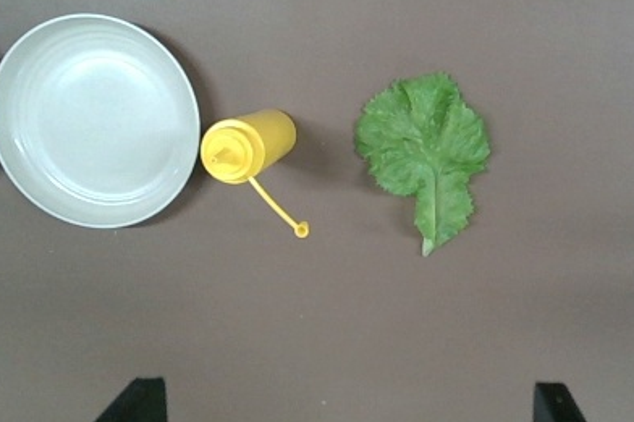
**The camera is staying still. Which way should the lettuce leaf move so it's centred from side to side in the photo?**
left

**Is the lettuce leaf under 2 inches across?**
no

